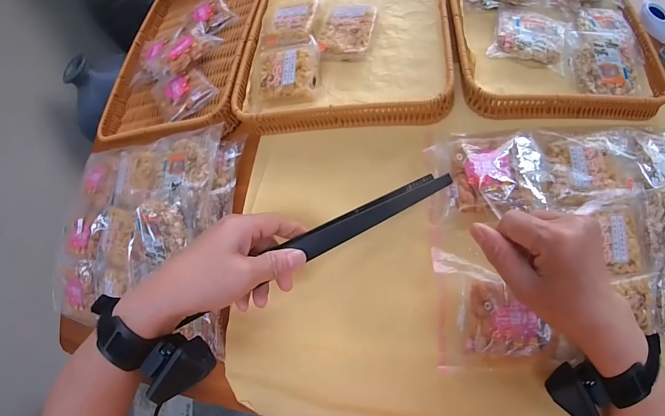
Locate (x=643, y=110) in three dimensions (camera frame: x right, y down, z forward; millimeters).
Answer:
(335, -109, 295)

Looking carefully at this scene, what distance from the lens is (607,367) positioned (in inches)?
7.99

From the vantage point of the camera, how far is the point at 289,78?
403 mm

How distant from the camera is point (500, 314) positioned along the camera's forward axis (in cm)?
28.5

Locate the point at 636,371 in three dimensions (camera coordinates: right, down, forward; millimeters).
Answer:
(221, 123, 189)

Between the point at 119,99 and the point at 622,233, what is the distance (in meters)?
0.690

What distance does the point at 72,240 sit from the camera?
0.417 meters

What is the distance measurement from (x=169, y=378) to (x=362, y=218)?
0.203 meters

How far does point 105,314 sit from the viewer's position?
227 mm

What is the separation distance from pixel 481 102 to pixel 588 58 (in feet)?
0.451

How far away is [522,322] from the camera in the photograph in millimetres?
279

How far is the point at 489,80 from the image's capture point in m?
0.370

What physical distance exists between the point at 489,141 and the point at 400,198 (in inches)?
4.34

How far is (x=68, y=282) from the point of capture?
1.334 feet

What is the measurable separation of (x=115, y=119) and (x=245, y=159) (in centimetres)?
27.6

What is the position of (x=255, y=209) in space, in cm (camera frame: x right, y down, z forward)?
(-8.3, 0.1, 39.6)

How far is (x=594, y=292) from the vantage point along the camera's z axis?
20.4cm
